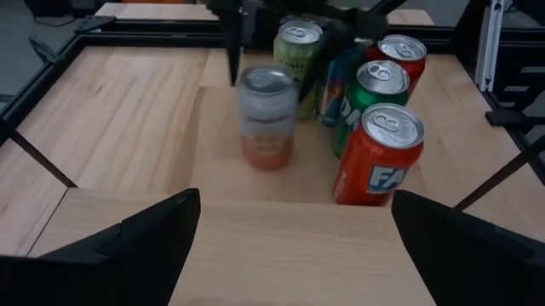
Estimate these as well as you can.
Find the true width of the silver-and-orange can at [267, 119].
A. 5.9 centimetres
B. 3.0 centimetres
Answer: A. 5.9 centimetres
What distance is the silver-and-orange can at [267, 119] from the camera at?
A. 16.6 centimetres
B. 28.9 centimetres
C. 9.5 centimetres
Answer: B. 28.9 centimetres
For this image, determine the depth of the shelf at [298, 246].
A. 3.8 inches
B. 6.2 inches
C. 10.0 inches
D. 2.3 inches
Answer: C. 10.0 inches
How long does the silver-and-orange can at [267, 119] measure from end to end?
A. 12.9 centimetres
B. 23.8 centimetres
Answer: A. 12.9 centimetres
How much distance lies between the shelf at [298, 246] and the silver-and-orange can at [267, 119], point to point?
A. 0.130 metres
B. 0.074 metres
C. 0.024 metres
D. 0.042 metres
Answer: A. 0.130 metres
